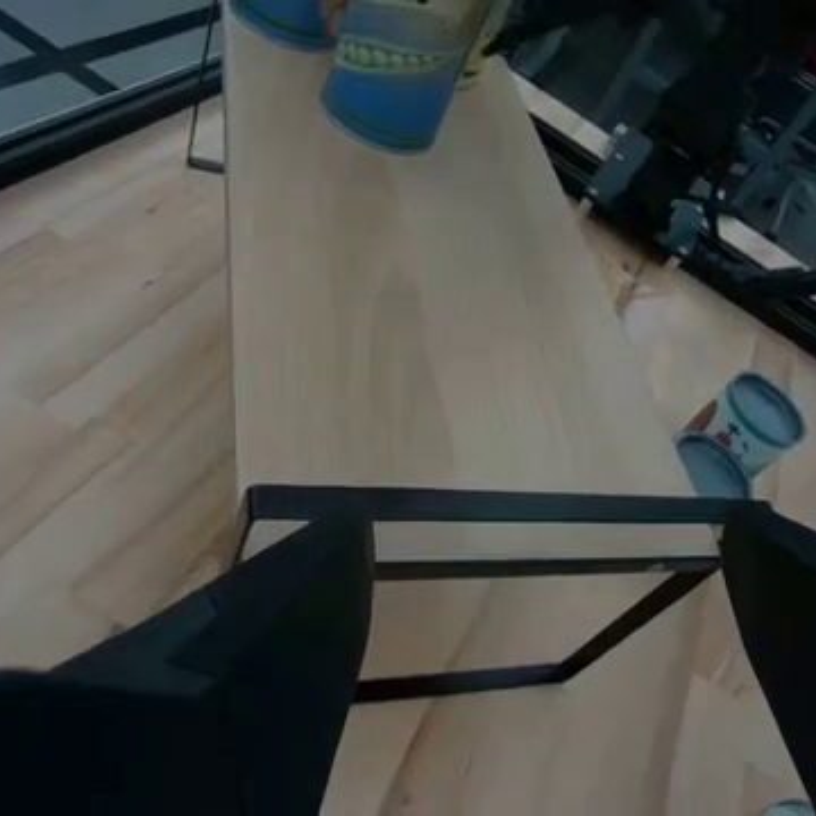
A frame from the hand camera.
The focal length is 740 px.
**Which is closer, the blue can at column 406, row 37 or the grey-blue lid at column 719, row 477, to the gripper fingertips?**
The blue can

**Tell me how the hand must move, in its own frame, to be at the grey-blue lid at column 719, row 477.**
5.6 inches to the right, 6.1 inches down, 14.1 inches forward

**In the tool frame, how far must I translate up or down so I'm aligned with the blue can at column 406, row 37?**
4.2 inches up

